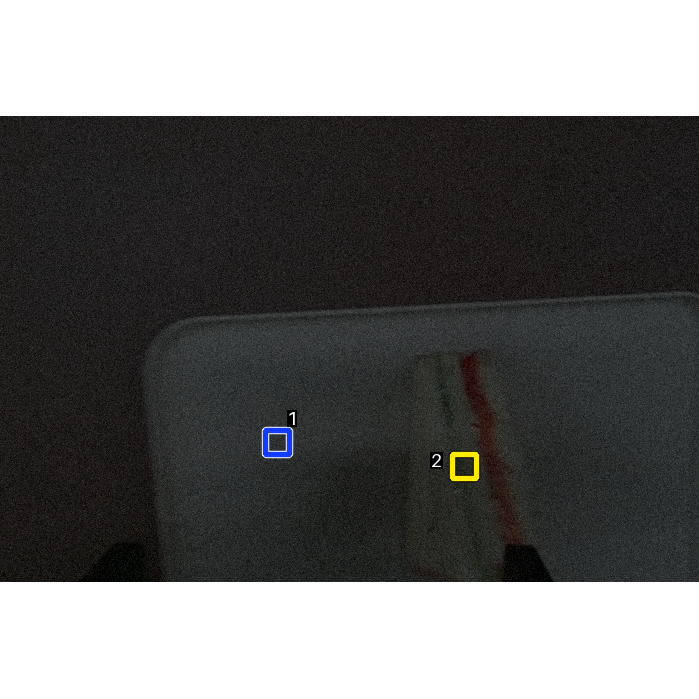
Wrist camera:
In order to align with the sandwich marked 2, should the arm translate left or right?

right

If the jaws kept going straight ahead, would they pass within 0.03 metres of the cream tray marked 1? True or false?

false

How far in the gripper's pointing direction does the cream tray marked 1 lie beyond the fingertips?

0.218 metres

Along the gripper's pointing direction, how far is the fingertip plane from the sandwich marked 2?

0.183 metres

